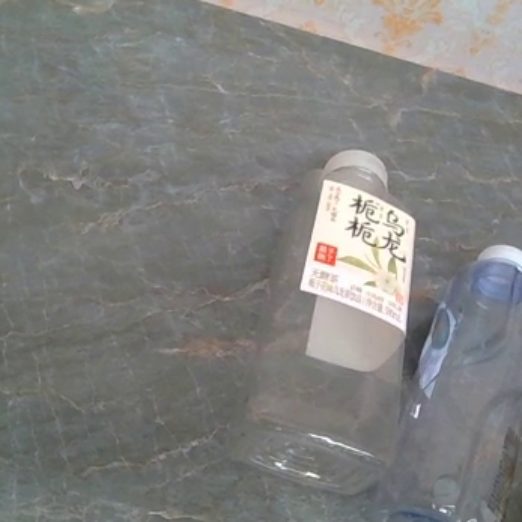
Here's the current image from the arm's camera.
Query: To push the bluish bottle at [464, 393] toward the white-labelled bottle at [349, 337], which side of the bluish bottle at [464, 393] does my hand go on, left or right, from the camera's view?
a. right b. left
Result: a
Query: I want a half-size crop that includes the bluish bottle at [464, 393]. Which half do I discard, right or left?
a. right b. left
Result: b
